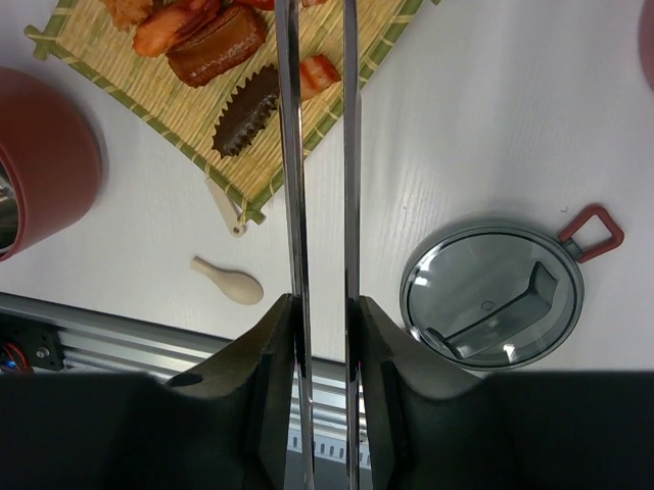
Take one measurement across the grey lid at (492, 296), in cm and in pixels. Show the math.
Real span ≈ 14.0 cm
Edge pixels: (401, 296), (582, 296)
Span in pixels = 582 - 401 = 181 px
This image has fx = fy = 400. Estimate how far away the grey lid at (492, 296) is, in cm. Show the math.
Distance = focal length * real span / span in pixels = 400 * 14.0 / 181 = 30.9 cm
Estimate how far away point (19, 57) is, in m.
0.332
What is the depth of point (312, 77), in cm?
26.7
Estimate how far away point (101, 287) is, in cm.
43.1
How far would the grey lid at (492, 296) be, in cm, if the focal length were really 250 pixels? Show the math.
Distance = focal length * real span / span in pixels = 250 * 14.0 / 181 = 19.3 cm
